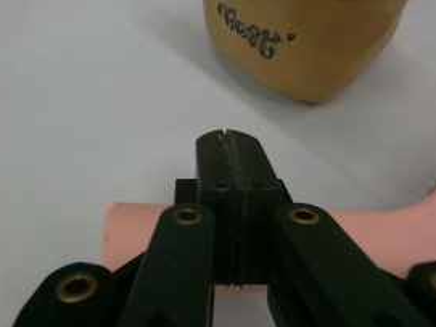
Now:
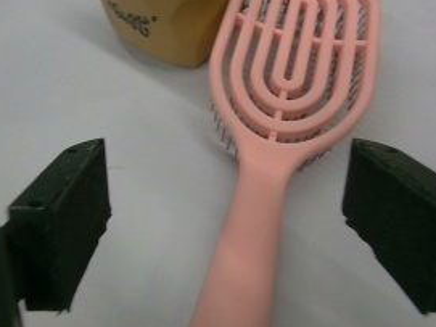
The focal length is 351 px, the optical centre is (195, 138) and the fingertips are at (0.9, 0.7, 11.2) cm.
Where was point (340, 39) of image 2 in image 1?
out of view
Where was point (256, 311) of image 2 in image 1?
out of view
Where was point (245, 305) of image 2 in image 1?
out of view
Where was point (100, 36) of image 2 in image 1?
[191, 48]
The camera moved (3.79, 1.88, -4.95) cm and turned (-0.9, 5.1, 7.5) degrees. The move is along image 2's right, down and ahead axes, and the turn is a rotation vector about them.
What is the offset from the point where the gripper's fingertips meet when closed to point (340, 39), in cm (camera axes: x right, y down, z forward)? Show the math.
Same point in image 1: out of view, so can't triangulate
Estimated depth ≈ 16.5 cm
Right of the camera = (x - centre x) * depth / focal length = (340 - 195) * 16.5 / 351 = 6.8 cm
Down from the camera = (y - centre y) * depth / focal length = (39 - 138) * 16.5 / 351 = -4.7 cm
From the fingertips = (right, down, depth) - fingertips = (6.8, -4.7, 16.5) - (0.9, 0.7, 11.2) = (5.9, -5.4, 5.3) cm
Is that point where the fingertips would close? no
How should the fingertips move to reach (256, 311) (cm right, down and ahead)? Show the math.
Same point in image 1: out of view, so can't triangulate
Estimated depth ≈ 11.8 cm
Right of the camera = (x - centre x) * depth / focal length = (256 - 195) * 11.8 / 351 = 2.1 cm
Down from the camera = (y - centre y) * depth / focal length = (311 - 138) * 11.8 / 351 = 5.8 cm
From the fingertips = (right, down, depth) - fingertips = (2.1, 5.8, 11.8) - (0.9, 0.7, 11.2) = (1.2, 5.1, 0.6) cm
Is that point where the fingertips would close? no
